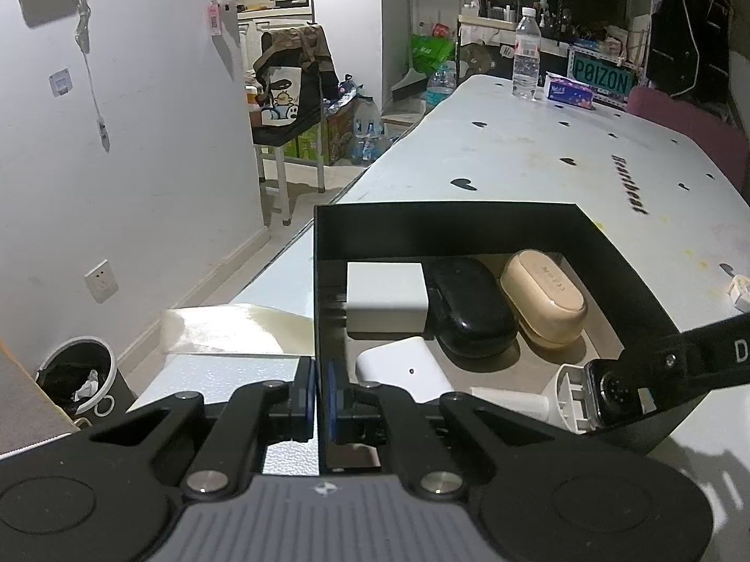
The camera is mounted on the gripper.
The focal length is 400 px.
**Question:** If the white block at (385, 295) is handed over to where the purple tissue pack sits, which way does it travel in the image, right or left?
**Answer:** right

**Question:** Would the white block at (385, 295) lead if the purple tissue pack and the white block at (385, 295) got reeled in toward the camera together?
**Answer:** yes

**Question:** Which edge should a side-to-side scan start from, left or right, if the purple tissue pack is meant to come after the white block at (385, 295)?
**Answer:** left

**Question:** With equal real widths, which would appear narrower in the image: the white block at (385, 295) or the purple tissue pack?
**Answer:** the purple tissue pack

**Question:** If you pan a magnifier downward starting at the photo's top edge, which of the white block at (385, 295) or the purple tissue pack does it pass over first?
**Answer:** the purple tissue pack

